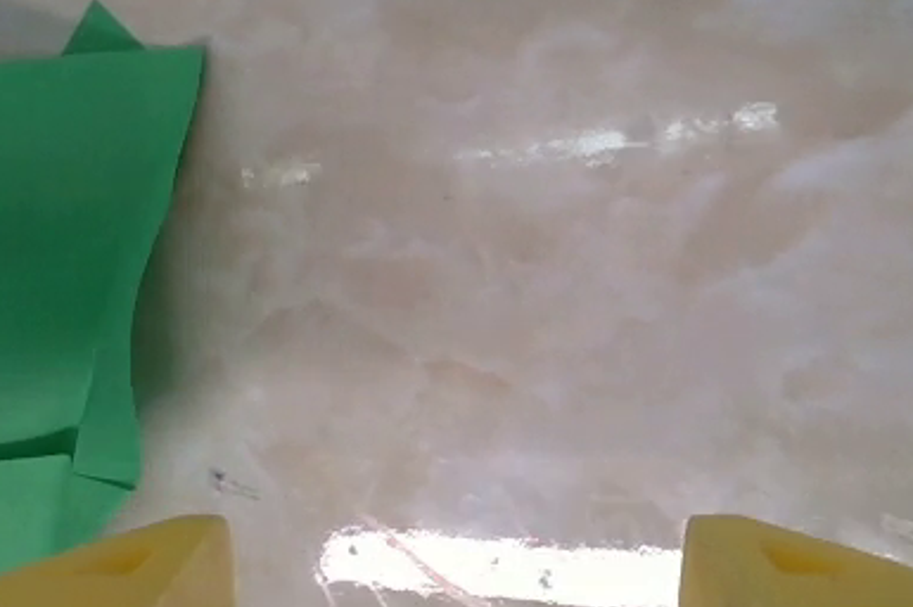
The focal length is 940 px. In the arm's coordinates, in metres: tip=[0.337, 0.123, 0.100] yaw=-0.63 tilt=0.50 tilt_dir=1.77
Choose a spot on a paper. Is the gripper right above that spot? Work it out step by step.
Paper: pixel (8, 186)
Where the gripper would land: (635, 339)
Gap right in the picture ≈ -0.141 m
Gap up in the picture ≈ 0.026 m
Picture right, in the arm's axes = (cos(yaw), sin(yaw)) = (cos(-0.63), sin(-0.63)) = (0.808, -0.589)
Picture up, in the arm's axes = (-sin(yaw), cos(yaw)) = (0.589, 0.808)
Move = gap right * picture right + gap up * picture up = -0.141 * (0.808, -0.589) + 0.026 * (0.589, 0.808) = (-0.099, 0.104) m
Target = tip + move = (0.337, 0.123) + (-0.099, 0.104) = (0.238, 0.227) m
Distance to move = sqrt((-0.099)^2 + 0.104^2) = 0.144 m
Lined up (within 0.02 m)? 0.144 >= 0.02, so no
